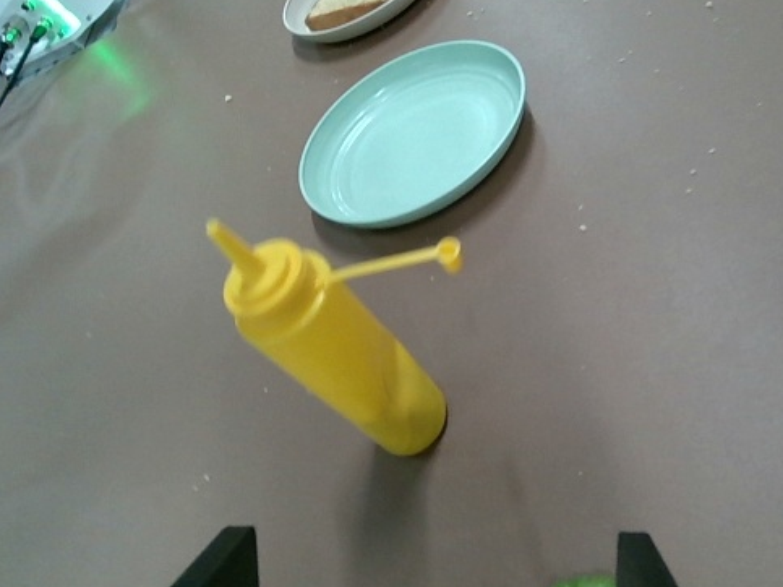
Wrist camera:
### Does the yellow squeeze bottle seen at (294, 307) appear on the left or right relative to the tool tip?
Left

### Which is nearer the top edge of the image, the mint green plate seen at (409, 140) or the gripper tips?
The mint green plate seen at (409, 140)

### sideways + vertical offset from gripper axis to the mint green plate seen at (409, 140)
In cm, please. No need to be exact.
Left 5 centimetres, up 16 centimetres

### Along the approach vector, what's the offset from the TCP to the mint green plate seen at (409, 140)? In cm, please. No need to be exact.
37 centimetres

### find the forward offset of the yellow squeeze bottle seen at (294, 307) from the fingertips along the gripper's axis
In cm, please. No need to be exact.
9 centimetres

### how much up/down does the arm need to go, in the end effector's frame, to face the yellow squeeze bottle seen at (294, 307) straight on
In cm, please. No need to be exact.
Up 5 centimetres

